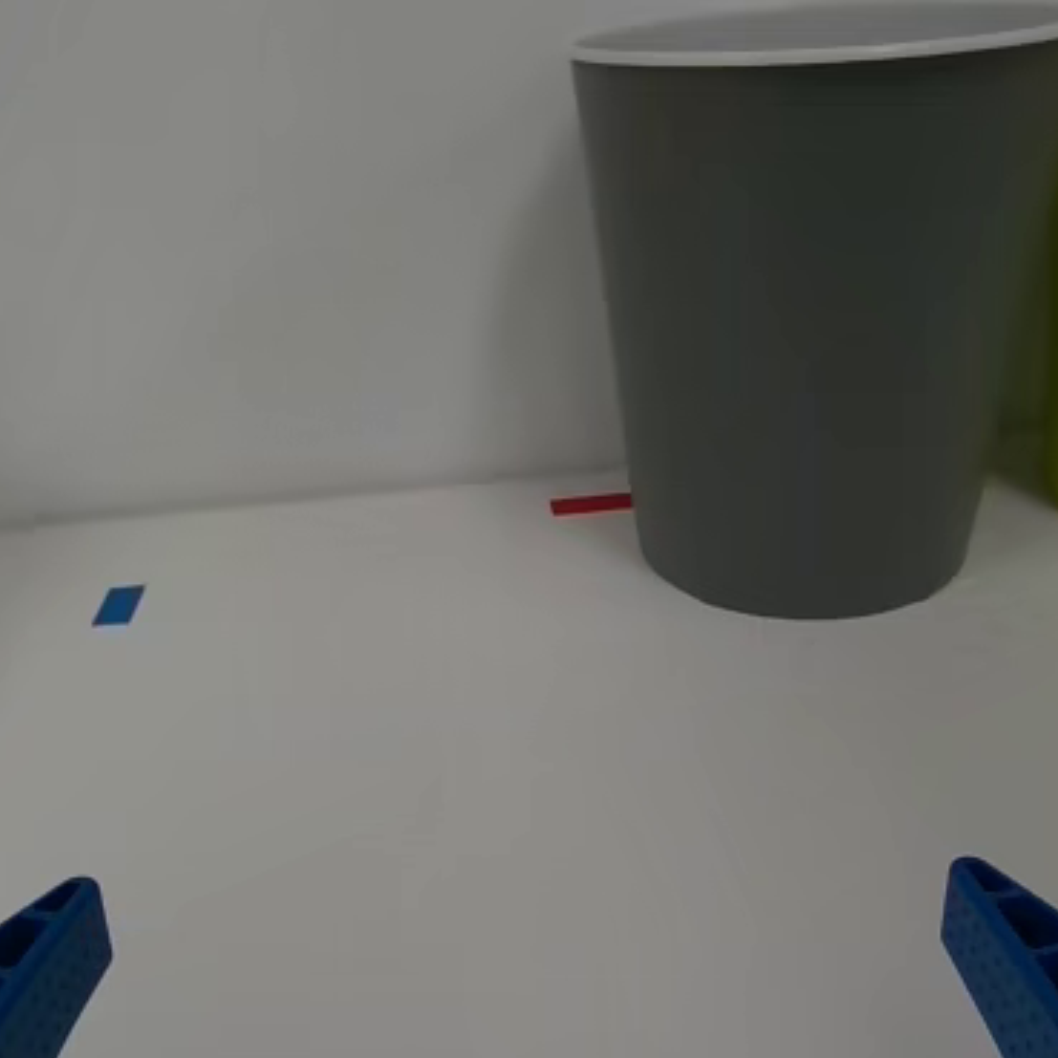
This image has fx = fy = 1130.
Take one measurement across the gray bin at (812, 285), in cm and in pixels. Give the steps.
Actual size: about 28.5 cm
Edges: (840, 8), (852, 615)
Size in the image = sqrt((852 - 840)^2 + (615 - 8)^2) = 607 px
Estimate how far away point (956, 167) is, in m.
0.378
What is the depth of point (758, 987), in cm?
32.2
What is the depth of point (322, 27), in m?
0.522
